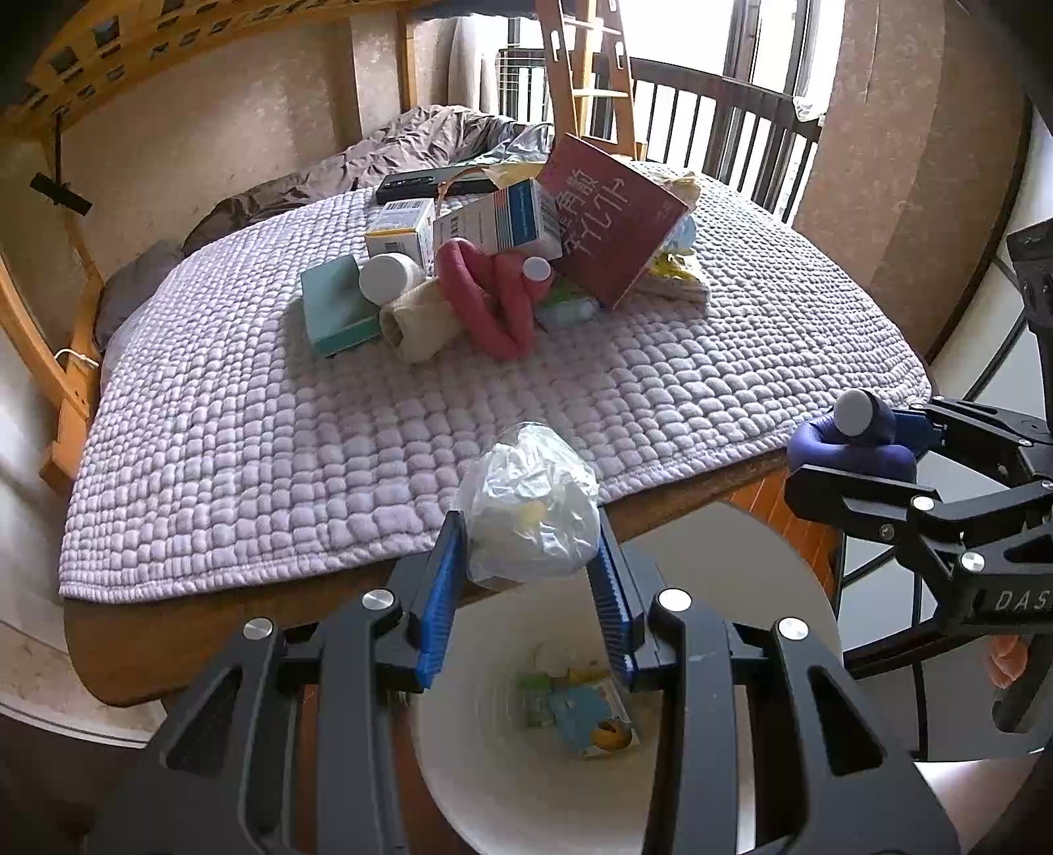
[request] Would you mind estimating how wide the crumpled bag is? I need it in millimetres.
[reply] about 37 mm
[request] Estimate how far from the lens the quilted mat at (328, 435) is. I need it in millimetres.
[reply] about 176 mm
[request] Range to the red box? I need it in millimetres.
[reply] about 204 mm
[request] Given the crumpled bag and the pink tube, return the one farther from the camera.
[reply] the pink tube
